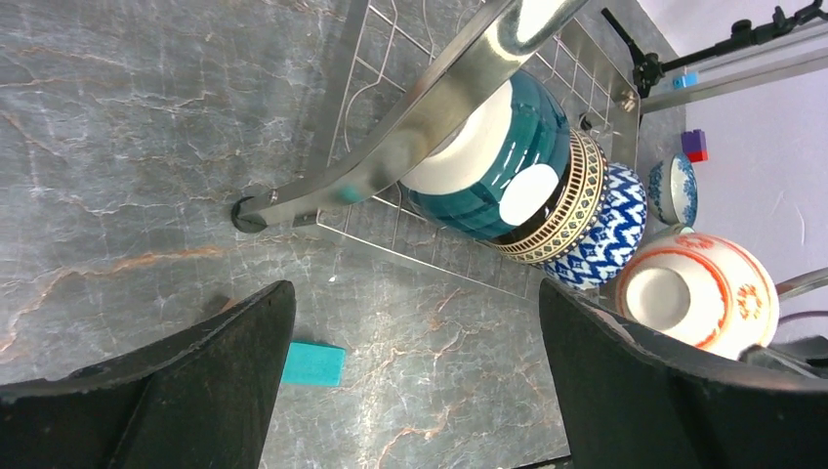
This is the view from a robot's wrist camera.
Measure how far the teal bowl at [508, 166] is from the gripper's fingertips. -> 110 mm
